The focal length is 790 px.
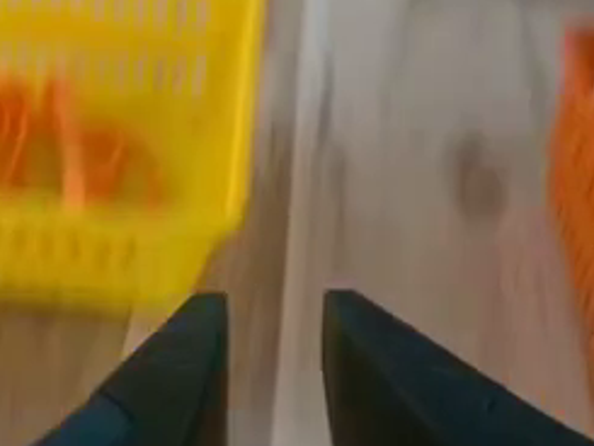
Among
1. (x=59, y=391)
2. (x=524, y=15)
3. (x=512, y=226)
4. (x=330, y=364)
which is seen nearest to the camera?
(x=330, y=364)

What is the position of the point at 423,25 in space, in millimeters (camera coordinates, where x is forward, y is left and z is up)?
(329, -51, 82)

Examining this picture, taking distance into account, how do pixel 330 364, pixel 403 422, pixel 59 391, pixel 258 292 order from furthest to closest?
pixel 258 292, pixel 59 391, pixel 330 364, pixel 403 422

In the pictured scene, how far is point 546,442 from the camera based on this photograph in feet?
0.223

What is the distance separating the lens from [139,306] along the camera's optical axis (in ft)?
0.732

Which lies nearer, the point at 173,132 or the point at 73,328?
the point at 73,328

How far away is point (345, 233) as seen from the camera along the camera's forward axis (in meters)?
0.257

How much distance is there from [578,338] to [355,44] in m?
0.141

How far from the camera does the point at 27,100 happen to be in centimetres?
24.5

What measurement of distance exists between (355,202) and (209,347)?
0.603 ft

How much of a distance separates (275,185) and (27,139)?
0.083m

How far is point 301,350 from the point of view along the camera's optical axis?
0.229 metres

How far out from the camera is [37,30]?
0.854 feet

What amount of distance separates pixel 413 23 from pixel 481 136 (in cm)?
6.7

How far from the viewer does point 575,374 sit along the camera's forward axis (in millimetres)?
236

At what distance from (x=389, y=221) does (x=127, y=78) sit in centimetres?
10.4

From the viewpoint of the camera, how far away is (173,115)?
0.276 metres

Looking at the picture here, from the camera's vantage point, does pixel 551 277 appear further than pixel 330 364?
Yes

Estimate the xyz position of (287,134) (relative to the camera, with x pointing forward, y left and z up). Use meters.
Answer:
(0.281, 0.004, 0.032)

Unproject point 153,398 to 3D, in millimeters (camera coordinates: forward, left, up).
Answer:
(72, 13, -16)

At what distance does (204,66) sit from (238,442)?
129 millimetres

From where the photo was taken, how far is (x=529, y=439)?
68mm

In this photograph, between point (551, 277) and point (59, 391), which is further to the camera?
point (551, 277)
